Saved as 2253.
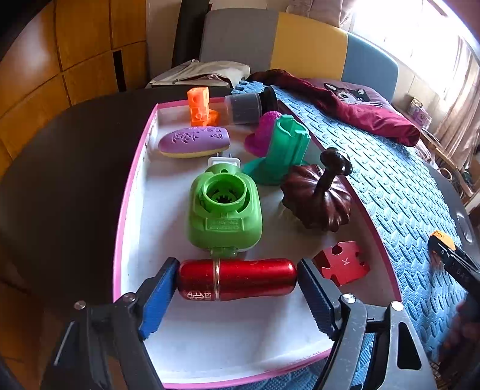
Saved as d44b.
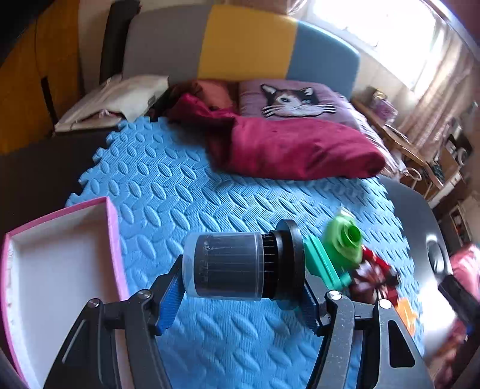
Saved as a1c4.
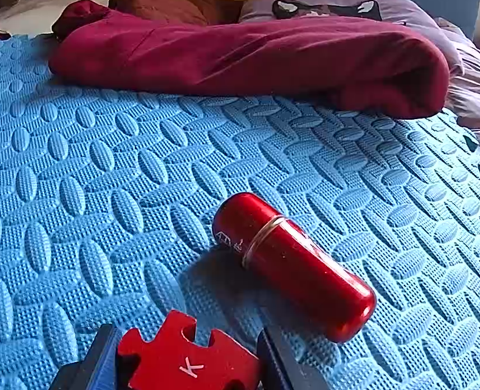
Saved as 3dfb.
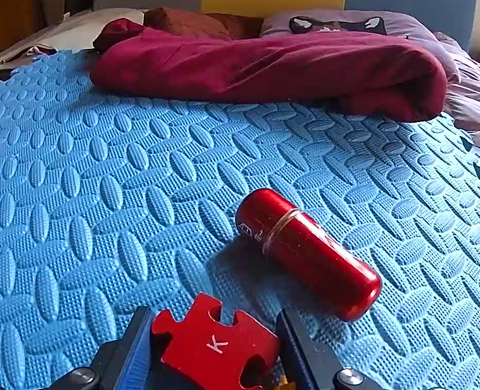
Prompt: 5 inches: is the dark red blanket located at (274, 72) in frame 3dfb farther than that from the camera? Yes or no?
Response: Yes

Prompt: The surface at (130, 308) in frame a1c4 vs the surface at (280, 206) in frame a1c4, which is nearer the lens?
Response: The surface at (130, 308) in frame a1c4

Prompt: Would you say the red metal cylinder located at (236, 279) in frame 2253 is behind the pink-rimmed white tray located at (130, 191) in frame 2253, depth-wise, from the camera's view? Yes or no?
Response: No

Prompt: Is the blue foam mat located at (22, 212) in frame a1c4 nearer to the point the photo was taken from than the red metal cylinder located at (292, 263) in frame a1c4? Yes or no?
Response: No

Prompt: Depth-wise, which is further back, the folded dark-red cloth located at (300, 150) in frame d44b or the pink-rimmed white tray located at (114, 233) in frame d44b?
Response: The folded dark-red cloth

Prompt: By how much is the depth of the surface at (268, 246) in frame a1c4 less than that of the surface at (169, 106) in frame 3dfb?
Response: 4.6 inches

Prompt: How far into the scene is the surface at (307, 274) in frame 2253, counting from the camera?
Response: About 3.7 inches

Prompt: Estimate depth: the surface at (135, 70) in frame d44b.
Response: About 21.6 inches

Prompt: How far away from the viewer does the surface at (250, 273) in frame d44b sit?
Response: About 3.5 inches

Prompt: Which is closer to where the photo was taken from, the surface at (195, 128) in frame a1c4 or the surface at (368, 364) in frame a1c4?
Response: The surface at (368, 364) in frame a1c4

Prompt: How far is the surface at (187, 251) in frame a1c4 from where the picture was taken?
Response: About 6.0 inches

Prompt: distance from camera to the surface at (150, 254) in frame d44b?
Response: About 6.2 inches

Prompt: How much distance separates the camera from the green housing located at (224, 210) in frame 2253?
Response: About 4.2 inches

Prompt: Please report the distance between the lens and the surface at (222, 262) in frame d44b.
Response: About 3.6 inches

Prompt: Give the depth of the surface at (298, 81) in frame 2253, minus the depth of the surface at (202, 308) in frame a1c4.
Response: 9.8 inches

